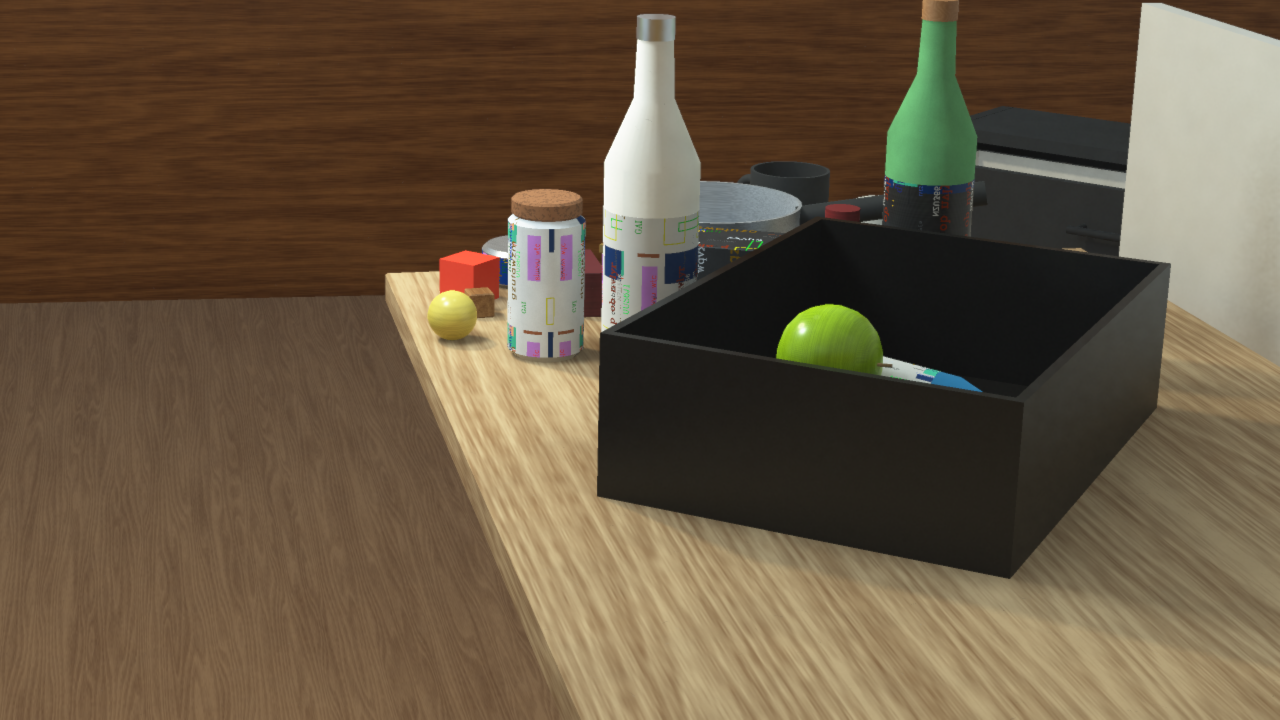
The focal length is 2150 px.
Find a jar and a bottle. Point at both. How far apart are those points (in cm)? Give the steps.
Jar: at (546, 275), depth ≈ 178.3 cm
Bottle: at (650, 187), depth ≈ 166.6 cm
Gap in the image plane ≈ 10.6 cm
Depth gap = 178.3 - 166.6 = 11.7 cm
Distance = √(gap in the image plane² + depth gap²) = √(10.6² + 11.7²) = 15.8 cm
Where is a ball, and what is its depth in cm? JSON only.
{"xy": [452, 315], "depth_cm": 184.2}
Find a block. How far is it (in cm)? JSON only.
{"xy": [469, 272], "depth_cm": 196.1}
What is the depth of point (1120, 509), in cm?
151.4
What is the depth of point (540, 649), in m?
1.309
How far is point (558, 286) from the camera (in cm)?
178.8
